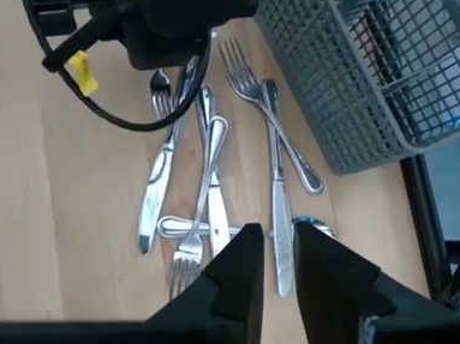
In the wrist image, what vertical offset does the slim silver utensil at (x=187, y=257) have from the end effector's pointing axis? Use centimetres. Tell me briefly. It's 14.8 cm down.
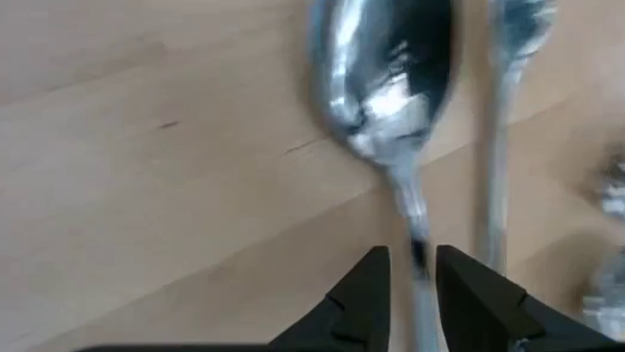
In the wrist image, what vertical offset does the spoon at (x=381, y=26) have from the end effector's pointing axis? Use centimetres. Tell me briefly. It's 6.2 cm up.
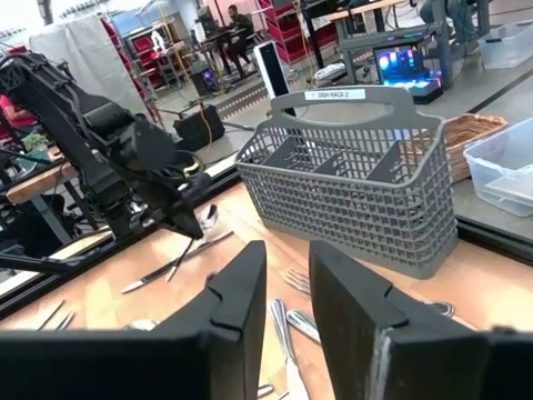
In the wrist image, what vertical offset does the utensil handle at (x=277, y=305) have from the end effector's pointing axis? Use centimetres. Tell me briefly. It's 23.3 cm down.
